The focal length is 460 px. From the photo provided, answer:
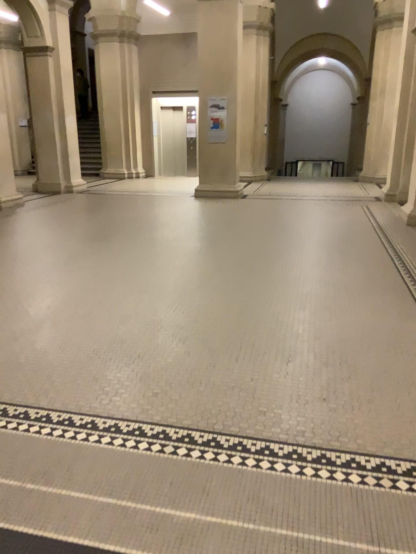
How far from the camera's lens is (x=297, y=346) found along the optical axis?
10.2ft

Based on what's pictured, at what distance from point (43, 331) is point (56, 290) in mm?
877

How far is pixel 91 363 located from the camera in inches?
113

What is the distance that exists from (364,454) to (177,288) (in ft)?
8.10

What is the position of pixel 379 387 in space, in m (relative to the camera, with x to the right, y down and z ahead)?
(0.98, 0.66, 2.60)

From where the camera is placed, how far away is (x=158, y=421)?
7.50 ft

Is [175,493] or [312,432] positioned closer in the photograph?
[175,493]

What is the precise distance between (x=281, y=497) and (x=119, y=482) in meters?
0.66

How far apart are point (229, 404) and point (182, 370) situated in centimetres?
46

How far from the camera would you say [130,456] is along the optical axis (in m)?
2.04

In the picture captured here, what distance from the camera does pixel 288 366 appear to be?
2840 millimetres

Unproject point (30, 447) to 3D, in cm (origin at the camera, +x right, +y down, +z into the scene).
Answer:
(-81, 81, 210)

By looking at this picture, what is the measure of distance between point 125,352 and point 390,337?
6.04 feet

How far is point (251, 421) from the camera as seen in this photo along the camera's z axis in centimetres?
229

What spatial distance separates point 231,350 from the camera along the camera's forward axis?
3.03m

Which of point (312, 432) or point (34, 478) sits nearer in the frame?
point (34, 478)

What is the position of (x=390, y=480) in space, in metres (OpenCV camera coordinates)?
(0.76, 0.87, 1.89)

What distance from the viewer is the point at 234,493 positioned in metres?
1.83

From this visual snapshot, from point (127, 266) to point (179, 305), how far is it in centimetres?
126

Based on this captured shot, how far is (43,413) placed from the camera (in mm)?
2367
